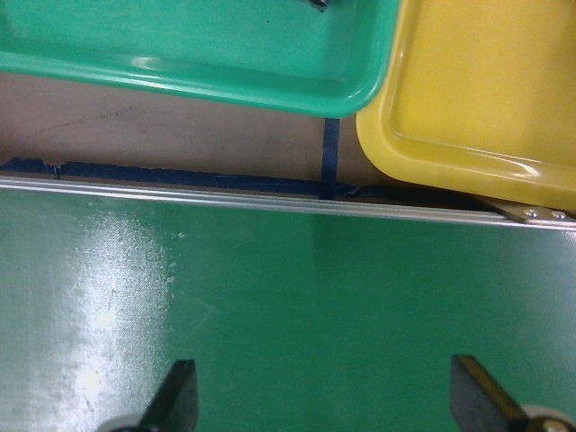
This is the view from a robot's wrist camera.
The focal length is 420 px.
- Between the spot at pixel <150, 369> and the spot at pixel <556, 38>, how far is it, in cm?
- Somewhere around 30.6 cm.
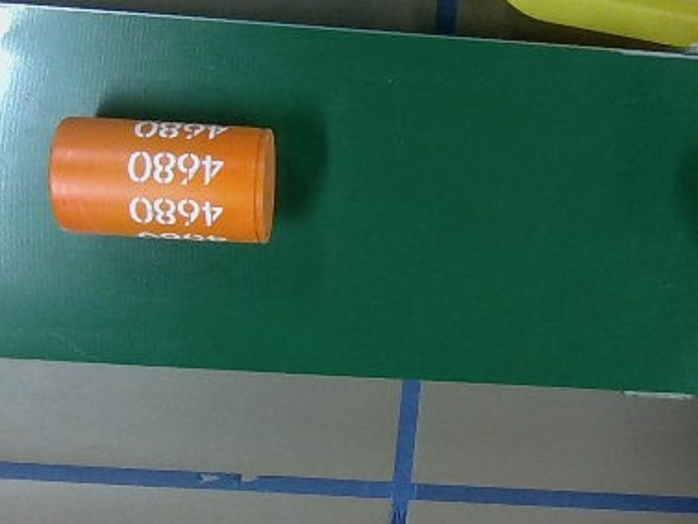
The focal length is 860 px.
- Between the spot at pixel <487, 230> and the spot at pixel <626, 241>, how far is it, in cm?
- Somewhere around 6.1 cm.
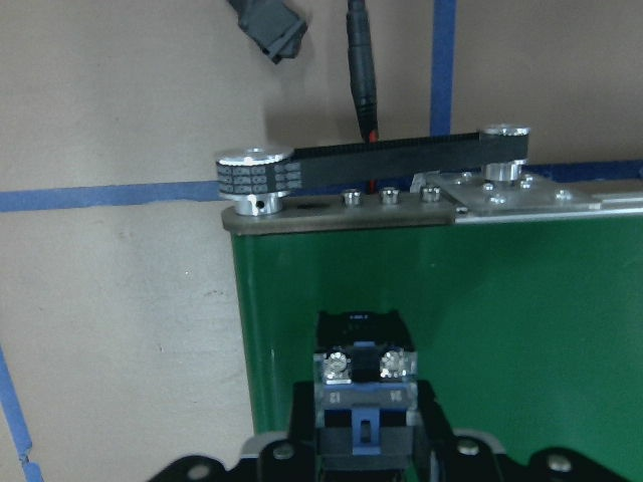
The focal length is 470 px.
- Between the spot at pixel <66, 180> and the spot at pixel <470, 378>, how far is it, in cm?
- Somewhere around 20.2 cm.
